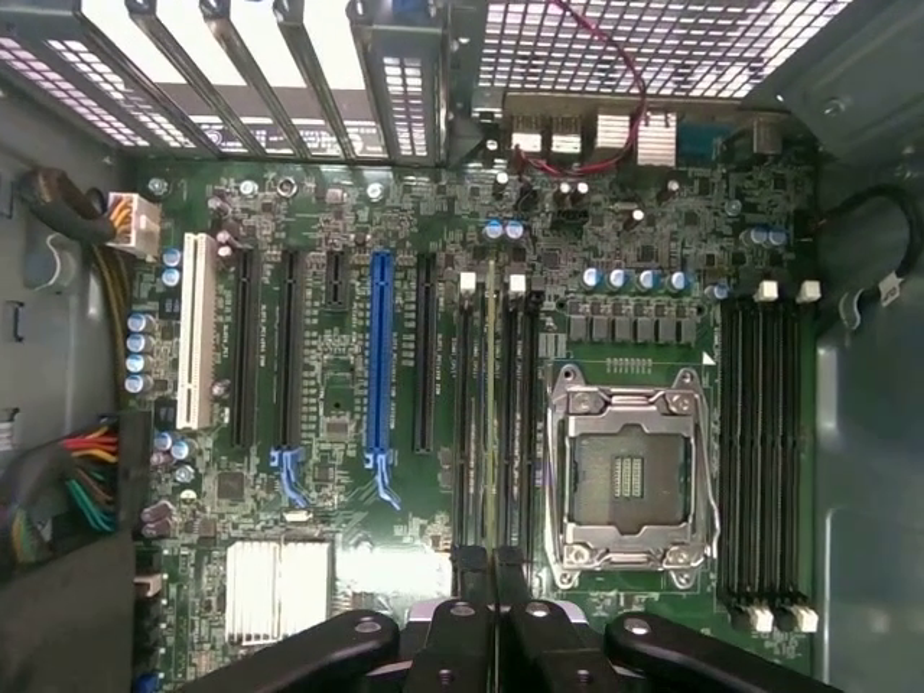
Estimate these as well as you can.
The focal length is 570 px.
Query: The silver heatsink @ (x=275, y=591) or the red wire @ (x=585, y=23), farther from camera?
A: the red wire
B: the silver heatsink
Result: B: the silver heatsink
